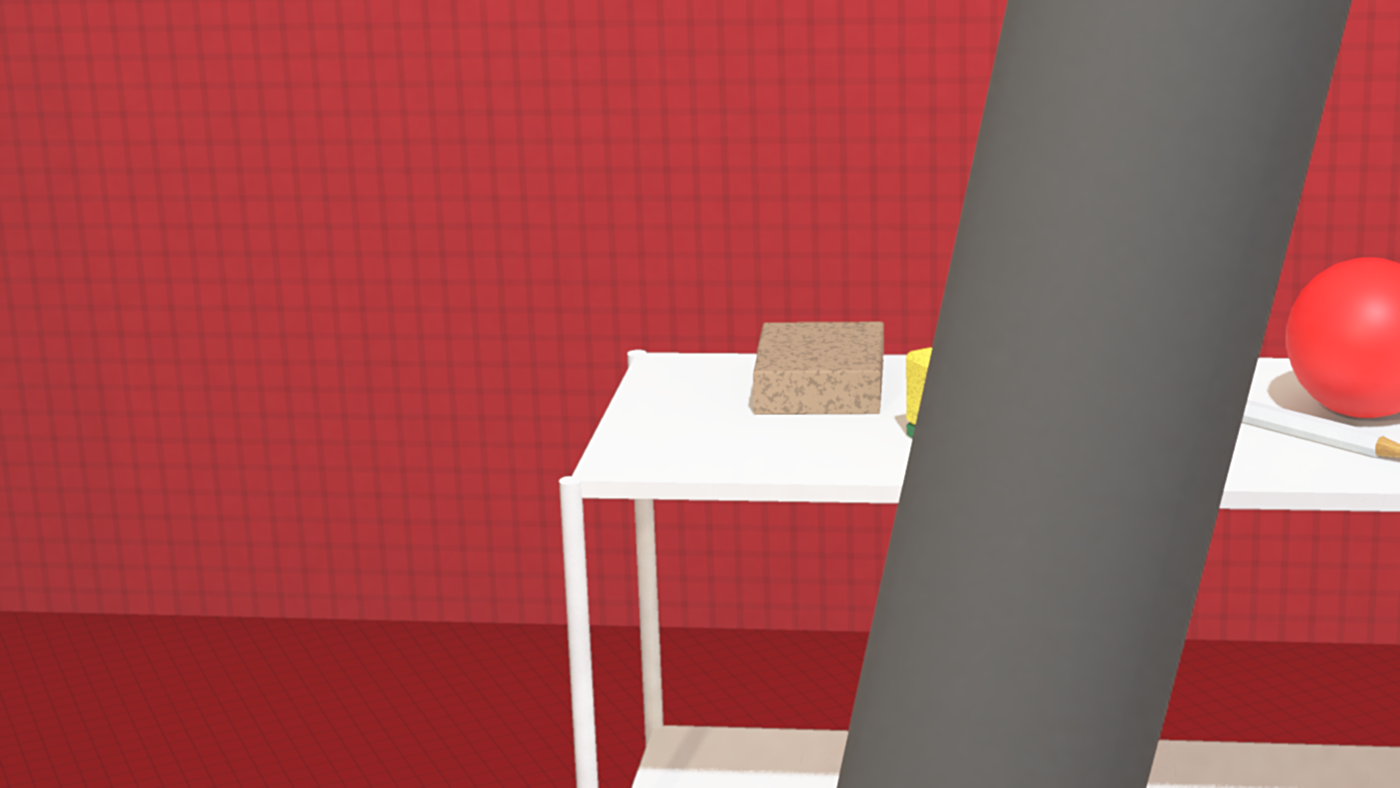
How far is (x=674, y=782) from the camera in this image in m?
1.191

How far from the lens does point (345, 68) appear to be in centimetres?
309.2

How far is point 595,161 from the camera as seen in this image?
3087 mm

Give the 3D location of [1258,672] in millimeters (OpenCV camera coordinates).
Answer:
(679, 338, 3082)

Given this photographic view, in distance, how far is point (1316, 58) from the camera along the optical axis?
33.3cm

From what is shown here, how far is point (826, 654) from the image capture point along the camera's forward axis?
3.176 m

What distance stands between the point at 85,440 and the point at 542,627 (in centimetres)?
64.4

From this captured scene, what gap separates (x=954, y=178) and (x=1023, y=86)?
2.714m

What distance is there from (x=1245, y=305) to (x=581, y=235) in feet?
9.160

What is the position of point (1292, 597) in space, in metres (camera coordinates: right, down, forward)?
(0.734, 0.252, 3.144)

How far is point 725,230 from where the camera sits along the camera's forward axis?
309.2 cm

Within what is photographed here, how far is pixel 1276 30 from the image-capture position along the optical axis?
1.070 ft

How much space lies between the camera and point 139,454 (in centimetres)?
329.9

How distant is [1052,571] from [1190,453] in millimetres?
25

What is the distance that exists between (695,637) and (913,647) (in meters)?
2.891

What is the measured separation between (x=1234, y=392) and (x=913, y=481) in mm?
47

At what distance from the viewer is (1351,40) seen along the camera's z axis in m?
2.916

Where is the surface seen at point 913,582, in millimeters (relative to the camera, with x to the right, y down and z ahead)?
(30, 27, 362)
